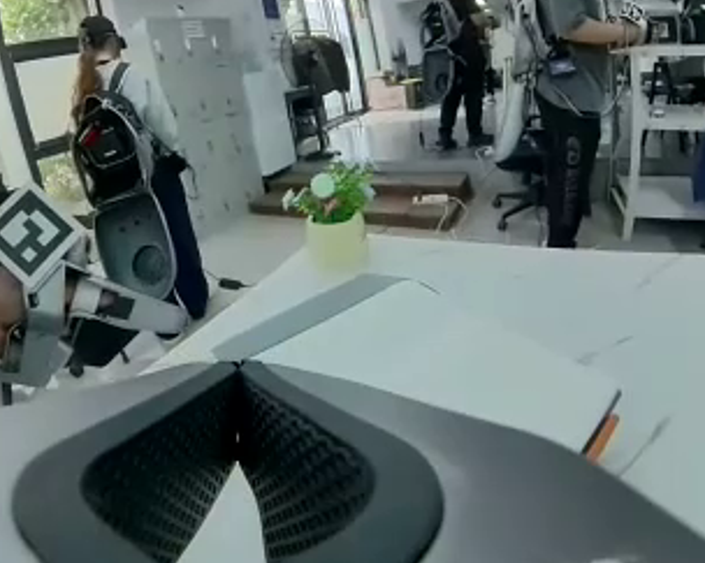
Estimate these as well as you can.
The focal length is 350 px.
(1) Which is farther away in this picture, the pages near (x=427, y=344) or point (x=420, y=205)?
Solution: point (x=420, y=205)
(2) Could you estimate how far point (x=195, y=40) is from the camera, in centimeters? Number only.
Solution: 220.2
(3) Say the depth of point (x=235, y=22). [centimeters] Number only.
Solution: 287.9
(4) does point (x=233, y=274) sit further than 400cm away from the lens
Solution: No
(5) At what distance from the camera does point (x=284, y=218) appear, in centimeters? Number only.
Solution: 291.2
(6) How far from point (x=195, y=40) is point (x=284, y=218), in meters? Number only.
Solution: 1.719
